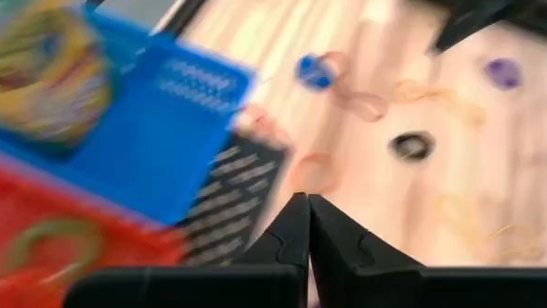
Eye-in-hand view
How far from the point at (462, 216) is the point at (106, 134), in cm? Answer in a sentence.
The direct distance between the point at (106, 134) and the point at (462, 216) works out to 41.7 centimetres.

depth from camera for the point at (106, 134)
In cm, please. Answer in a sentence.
In this image, the depth of the point at (106, 134) is roughly 23.5 centimetres.

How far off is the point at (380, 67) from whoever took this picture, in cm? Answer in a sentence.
The camera is separated from the point at (380, 67) by 47.3 centimetres.

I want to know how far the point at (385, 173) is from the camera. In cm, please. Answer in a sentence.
Seen from the camera, the point at (385, 173) lies at a depth of 39.8 centimetres.

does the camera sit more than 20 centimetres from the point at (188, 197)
No.

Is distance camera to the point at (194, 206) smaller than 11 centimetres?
No.

